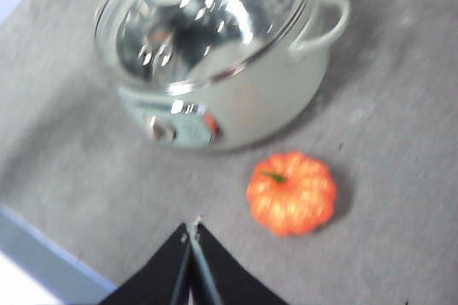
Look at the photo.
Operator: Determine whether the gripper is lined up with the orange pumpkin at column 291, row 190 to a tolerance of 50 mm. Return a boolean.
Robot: False
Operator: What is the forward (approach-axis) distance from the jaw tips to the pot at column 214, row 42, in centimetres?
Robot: Around 44.5 cm
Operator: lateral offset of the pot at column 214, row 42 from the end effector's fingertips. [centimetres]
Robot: Right 3.3 cm
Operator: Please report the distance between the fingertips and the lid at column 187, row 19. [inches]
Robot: Around 17.0 in
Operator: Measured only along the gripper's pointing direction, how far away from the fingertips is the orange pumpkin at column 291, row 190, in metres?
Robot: Around 0.205 m
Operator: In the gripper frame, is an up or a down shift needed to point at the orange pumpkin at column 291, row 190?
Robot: Down
